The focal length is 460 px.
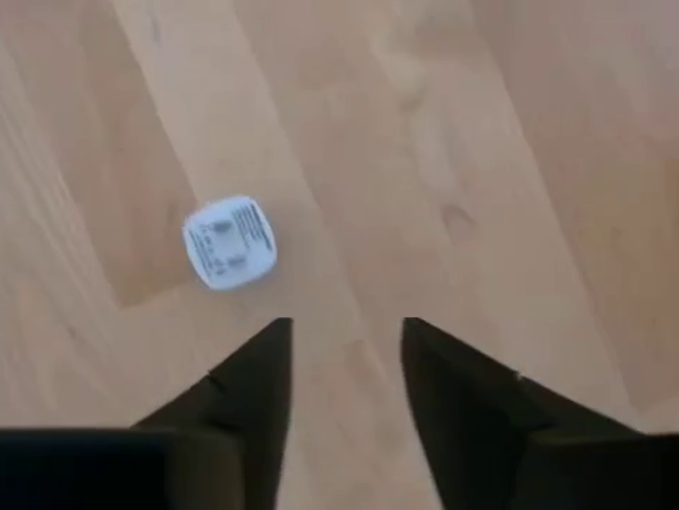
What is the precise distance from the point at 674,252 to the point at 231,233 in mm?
191

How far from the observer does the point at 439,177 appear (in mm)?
201

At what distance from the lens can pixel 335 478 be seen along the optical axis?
0.652ft

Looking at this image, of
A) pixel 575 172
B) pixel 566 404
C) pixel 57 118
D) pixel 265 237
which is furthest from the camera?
pixel 575 172

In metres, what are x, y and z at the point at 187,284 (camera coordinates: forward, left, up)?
(0.192, 0.066, -0.012)

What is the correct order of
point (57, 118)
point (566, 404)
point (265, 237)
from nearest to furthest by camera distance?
point (566, 404) < point (265, 237) < point (57, 118)

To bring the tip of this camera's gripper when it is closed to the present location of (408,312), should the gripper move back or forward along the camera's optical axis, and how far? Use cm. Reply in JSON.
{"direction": "forward", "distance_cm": 9.1}

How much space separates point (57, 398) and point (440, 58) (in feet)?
0.725

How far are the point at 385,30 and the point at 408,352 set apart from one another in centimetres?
15.1

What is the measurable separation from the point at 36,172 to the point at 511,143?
0.205 metres

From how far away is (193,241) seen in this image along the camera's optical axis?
0.518 ft

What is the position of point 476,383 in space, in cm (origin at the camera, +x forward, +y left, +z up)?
(7.4, -2.1, -2.0)

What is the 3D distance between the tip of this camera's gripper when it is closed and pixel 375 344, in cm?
9.3

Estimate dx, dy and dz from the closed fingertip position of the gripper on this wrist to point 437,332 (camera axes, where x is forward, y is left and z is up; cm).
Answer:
(-1.1, -1.9, 0.3)

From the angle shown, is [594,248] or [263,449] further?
[594,248]

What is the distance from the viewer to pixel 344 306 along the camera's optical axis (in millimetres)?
198

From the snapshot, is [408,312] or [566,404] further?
[408,312]

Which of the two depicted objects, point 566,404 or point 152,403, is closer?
point 566,404

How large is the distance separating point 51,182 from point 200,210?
65mm

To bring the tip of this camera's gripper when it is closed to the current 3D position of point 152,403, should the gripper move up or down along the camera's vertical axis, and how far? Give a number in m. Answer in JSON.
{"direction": "down", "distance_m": 0.045}

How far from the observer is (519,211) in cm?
20.4

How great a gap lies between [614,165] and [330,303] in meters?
0.137

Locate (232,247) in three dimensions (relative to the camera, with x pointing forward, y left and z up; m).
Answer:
(0.157, 0.038, 0.003)

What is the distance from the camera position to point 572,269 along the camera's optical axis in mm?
207

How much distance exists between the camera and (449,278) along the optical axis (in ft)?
0.662

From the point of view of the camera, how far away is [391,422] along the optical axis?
0.658 ft

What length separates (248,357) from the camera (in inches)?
3.17
